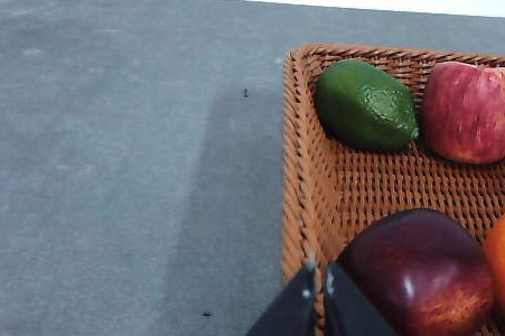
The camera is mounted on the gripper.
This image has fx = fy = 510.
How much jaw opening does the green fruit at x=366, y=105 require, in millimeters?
About 59 millimeters across.
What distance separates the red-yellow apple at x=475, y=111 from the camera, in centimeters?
Maybe 33.3 centimeters.
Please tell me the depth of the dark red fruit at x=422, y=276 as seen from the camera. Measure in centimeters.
It's 19.9 centimeters away.
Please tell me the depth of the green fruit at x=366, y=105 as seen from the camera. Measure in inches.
Looks like 13.8 inches.
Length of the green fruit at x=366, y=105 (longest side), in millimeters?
I'd say 83 millimeters.
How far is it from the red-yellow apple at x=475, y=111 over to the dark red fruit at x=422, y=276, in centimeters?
Best guess: 16.5 centimeters.
